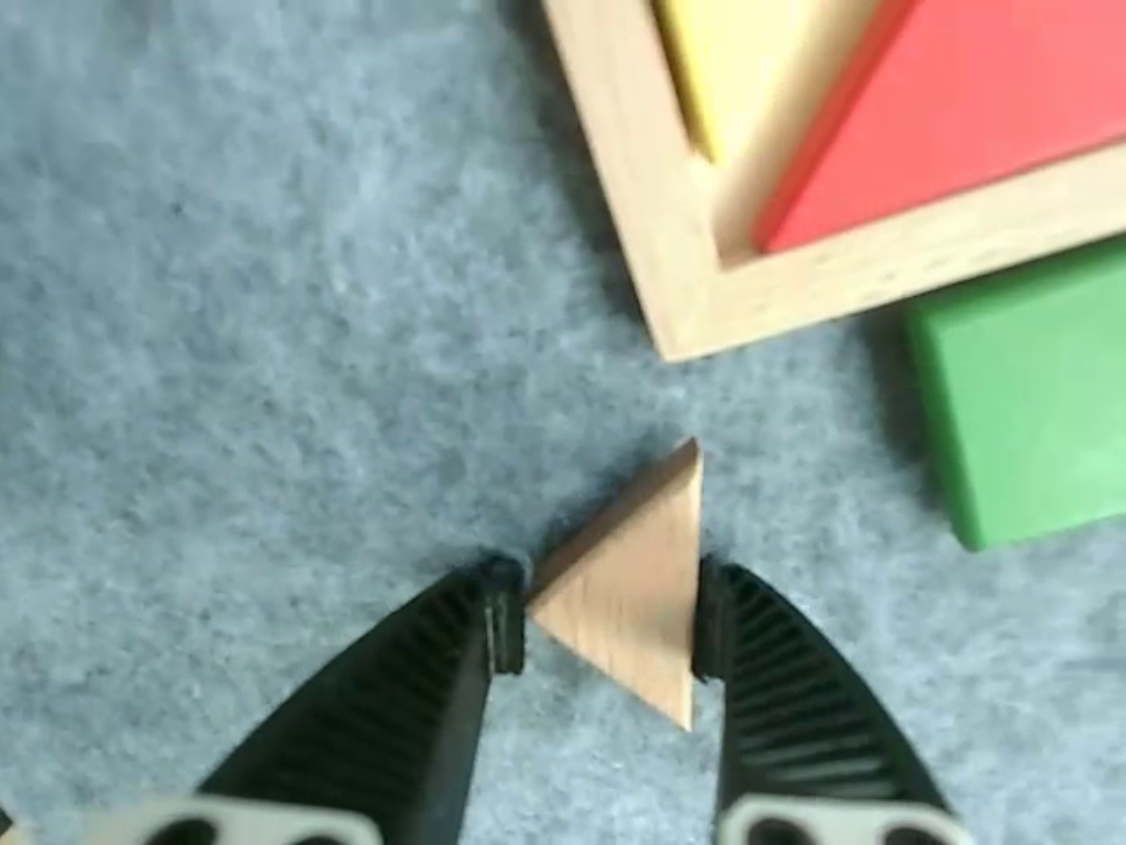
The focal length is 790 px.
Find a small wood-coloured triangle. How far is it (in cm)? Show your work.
Location: (620, 583)
Edges: (534, 576), (698, 584)
Size in the image = √((698 − 534)² + (584 − 576)²) = 164 px
Real size ≈ 2.3 cm
Distance from the camera = focal length × real size / size in the image = 790 × 2.3 / 164 = 11.1 cm
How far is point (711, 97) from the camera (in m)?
0.076
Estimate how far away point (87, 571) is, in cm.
11.9
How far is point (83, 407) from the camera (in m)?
0.106
